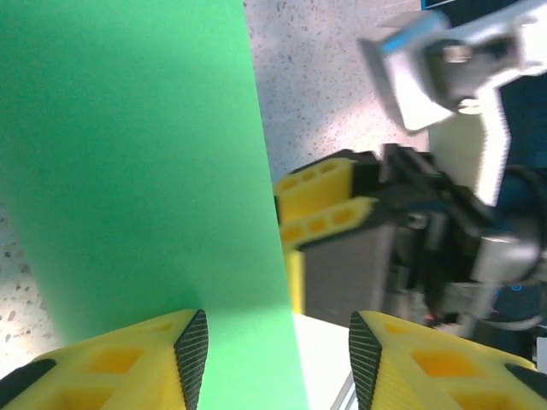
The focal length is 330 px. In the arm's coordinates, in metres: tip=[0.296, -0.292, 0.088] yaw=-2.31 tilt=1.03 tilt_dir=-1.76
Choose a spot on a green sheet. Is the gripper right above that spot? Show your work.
Green sheet: pixel (135, 188)
Where the gripper would land: (246, 318)
Error right in the picture ≈ -0.031 m
Error up in the picture ≈ 0.038 m
Picture right, in the arm's axes = (cos(yaw), sin(yaw)) = (cos(-2.31), sin(-2.31)) = (-0.674, -0.739)
Picture up, in the arm's axes = (-sin(yaw), cos(yaw)) = (0.739, -0.674)
Move = error right * picture right + error up * picture up = -0.031 * (-0.674, -0.739) + 0.038 * (0.739, -0.674) = (0.049, -0.003) m
New position = tip + move = (0.296, -0.292) + (0.049, -0.003) = (0.345, -0.295) m
Distance to move = sqrt(0.049^2 + (-0.003)^2) = 0.049 m
Lined up (within 0.02 m)? 0.049 >= 0.02, so no
